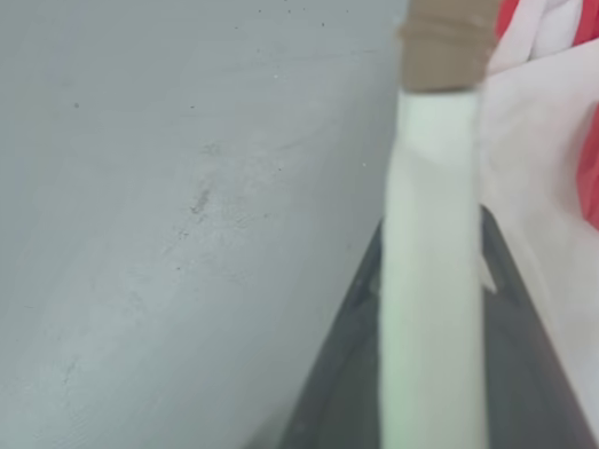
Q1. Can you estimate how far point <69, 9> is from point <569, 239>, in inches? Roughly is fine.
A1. Around 17 inches

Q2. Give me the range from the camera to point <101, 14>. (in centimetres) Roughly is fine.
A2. Around 45 centimetres

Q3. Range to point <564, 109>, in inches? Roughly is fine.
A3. Around 6 inches

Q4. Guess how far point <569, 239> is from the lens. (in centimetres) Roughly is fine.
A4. Around 16 centimetres

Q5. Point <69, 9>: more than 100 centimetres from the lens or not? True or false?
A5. False

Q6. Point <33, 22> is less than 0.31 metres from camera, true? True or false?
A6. False

